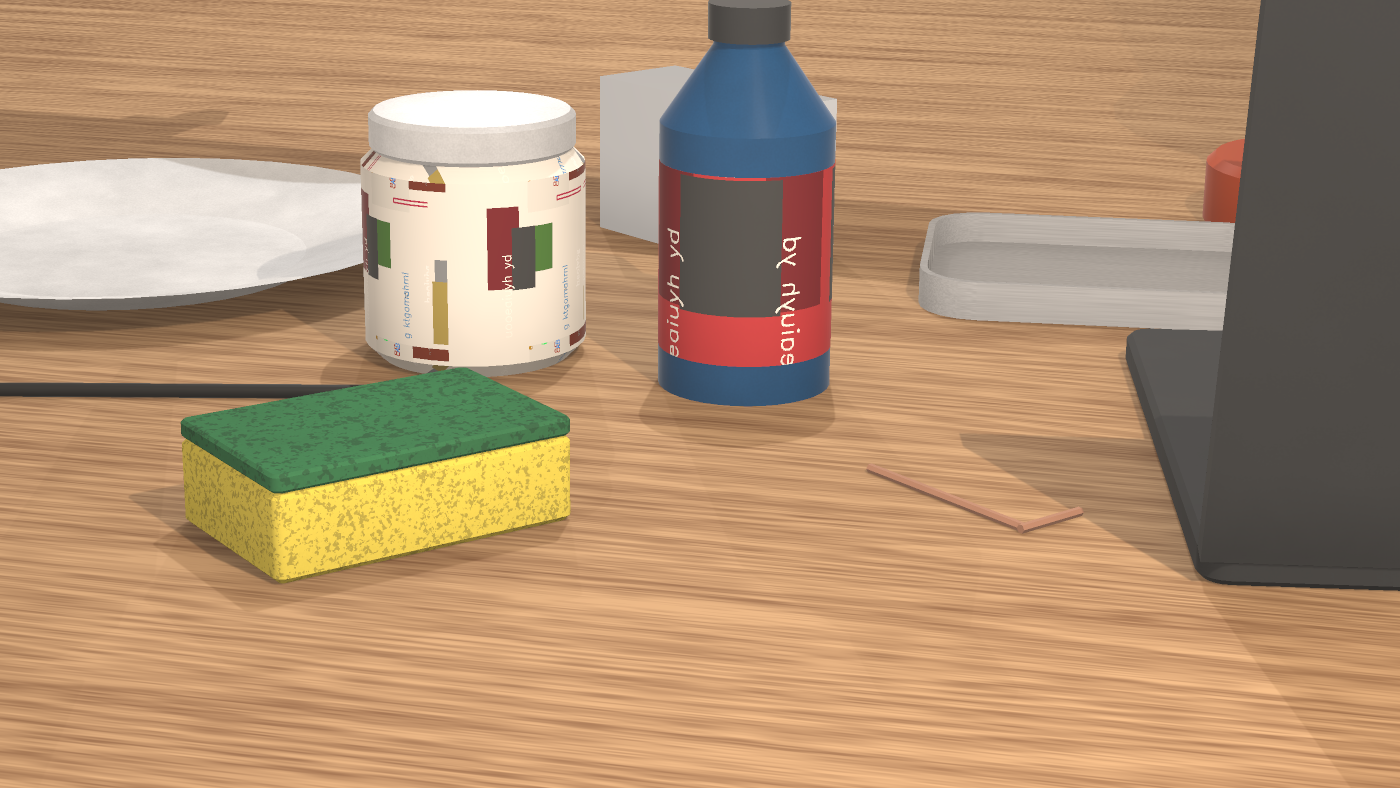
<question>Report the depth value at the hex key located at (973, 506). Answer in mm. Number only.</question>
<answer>812</answer>
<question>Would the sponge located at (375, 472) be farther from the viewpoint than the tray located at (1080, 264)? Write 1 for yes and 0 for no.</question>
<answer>0</answer>
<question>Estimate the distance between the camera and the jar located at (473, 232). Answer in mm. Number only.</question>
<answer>928</answer>
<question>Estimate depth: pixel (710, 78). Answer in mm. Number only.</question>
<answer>902</answer>
